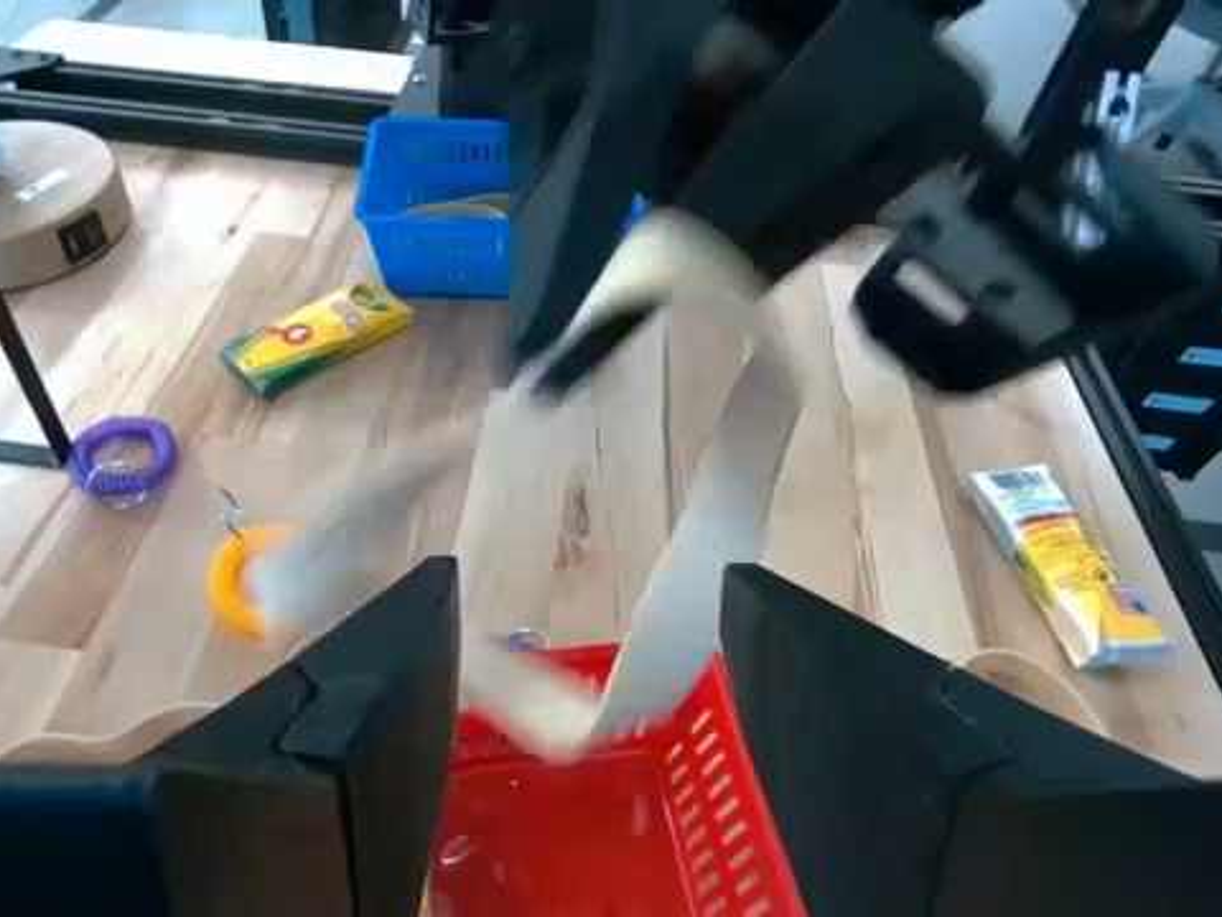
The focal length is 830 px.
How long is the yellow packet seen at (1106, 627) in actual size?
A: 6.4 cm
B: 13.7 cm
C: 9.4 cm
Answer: C
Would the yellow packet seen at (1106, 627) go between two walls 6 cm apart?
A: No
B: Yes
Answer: B
